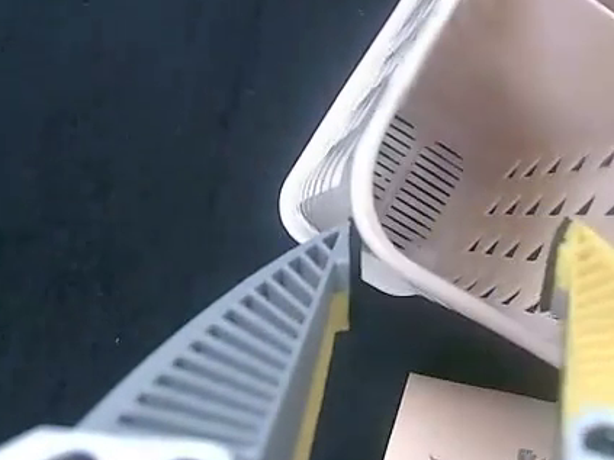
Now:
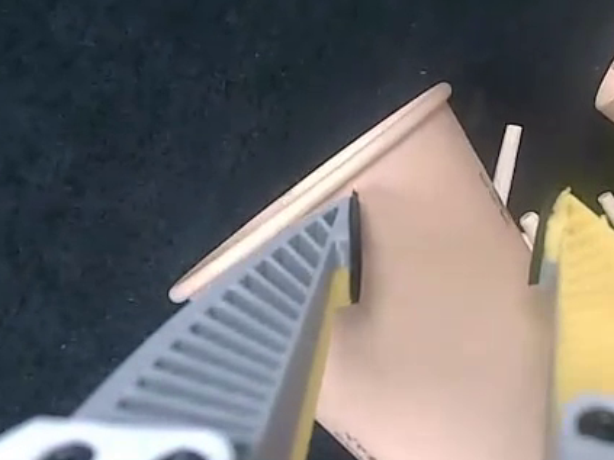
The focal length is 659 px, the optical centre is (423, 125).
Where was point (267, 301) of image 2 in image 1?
on the gripper
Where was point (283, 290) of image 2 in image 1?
on the gripper
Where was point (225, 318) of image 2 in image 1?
on the gripper
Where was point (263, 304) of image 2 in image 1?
on the gripper
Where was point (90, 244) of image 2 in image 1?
out of view
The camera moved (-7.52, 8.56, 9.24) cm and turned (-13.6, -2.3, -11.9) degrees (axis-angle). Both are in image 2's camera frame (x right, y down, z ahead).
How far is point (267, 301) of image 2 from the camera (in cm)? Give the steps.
In image 1: it moves with the camera, so can't triangulate
Depth by eye ≈ 10.2 cm
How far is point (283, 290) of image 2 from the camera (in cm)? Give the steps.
In image 1: it moves with the camera, so can't triangulate
Depth by eye ≈ 10.5 cm
